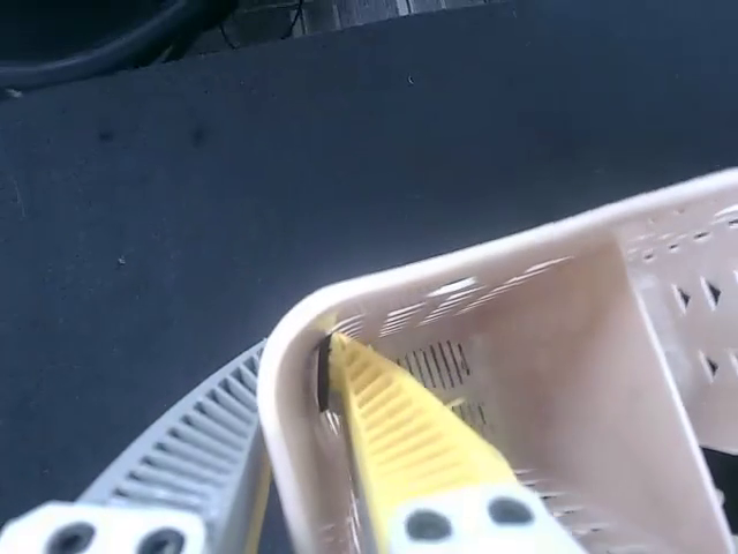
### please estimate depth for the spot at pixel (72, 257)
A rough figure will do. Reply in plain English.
The distance between the lens and the spot at pixel (72, 257) is 27 centimeters.

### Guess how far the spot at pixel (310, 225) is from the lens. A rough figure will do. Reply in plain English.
The spot at pixel (310, 225) has a depth from the camera of 26 centimeters.

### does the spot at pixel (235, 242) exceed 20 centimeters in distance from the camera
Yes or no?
Yes

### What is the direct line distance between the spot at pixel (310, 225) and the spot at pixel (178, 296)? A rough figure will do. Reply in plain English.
The actual distance between the spot at pixel (310, 225) and the spot at pixel (178, 296) is close to 7 centimeters.

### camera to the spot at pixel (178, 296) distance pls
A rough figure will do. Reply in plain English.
Measured from the camera, the spot at pixel (178, 296) is 26 centimeters away.

